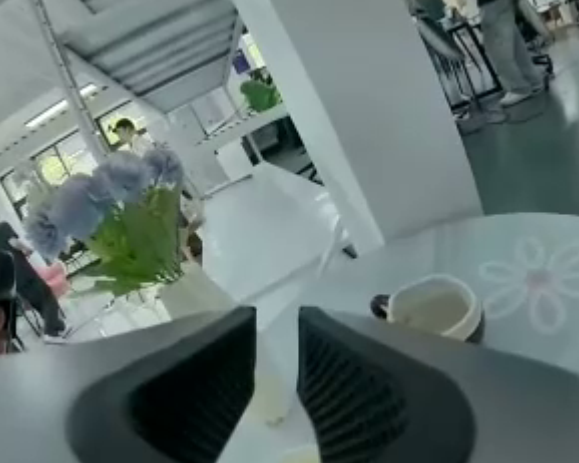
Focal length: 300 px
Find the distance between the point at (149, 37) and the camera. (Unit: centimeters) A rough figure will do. Roughly 80 centimeters from the viewpoint.
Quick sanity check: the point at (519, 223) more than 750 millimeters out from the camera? No.
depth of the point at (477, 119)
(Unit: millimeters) 2163 millimeters from the camera.
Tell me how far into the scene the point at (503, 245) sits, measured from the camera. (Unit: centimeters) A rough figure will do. About 39 centimeters.
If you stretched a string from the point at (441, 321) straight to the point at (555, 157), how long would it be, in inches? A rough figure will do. Somewhere around 68 inches.
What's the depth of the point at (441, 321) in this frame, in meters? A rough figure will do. The camera is 0.31 meters from the point at (441, 321).
